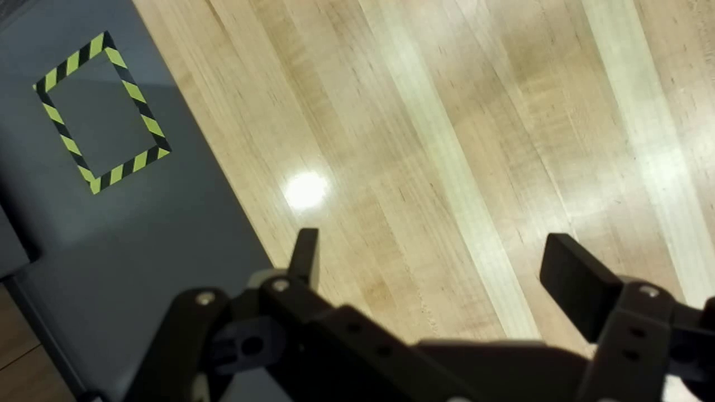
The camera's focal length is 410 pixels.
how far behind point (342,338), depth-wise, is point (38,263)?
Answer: 1.93 m behind.
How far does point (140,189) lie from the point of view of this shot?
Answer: That's 1.69 m.
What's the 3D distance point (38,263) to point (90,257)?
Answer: About 0.35 m, straight-line.
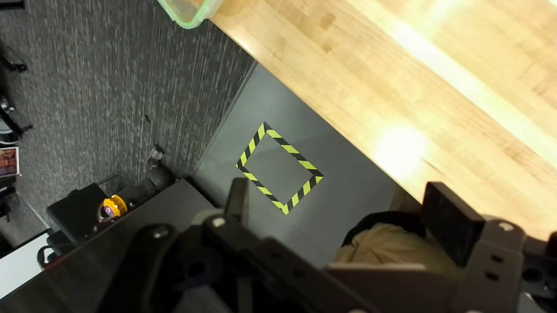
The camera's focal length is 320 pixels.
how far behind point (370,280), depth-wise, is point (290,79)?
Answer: 0.50 m behind.
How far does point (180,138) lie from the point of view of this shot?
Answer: That's 2.51 m.
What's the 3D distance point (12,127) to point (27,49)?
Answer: About 1.52 m, straight-line.
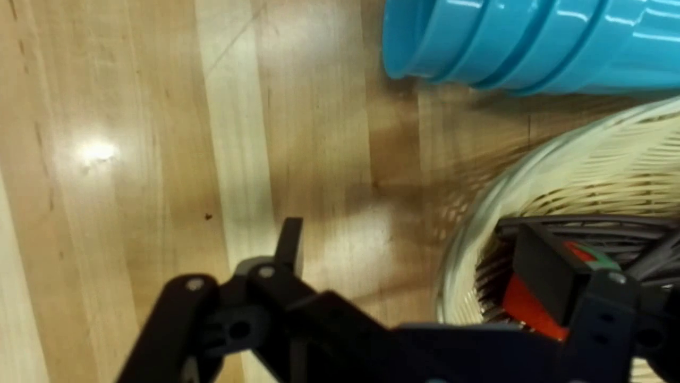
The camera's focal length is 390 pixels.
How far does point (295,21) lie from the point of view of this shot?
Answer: That's 0.19 m.
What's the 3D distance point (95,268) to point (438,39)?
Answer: About 0.20 m, straight-line.
